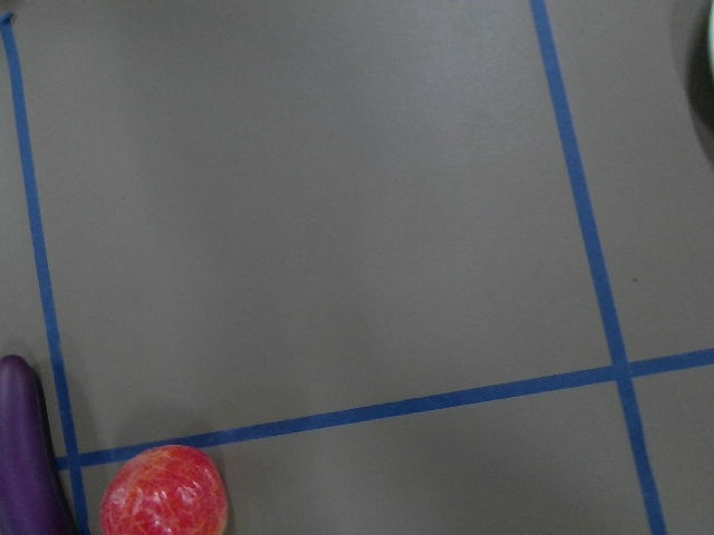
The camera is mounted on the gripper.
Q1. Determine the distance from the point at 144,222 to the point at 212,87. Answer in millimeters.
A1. Around 114 millimeters.

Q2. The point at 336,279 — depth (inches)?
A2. It's 14.5 inches away.

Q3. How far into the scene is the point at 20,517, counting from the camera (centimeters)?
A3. Looks like 35.2 centimeters.

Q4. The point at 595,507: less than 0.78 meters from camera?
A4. Yep

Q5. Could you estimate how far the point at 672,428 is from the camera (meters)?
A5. It's about 0.336 meters away.

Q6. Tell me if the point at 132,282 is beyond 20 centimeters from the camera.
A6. Yep

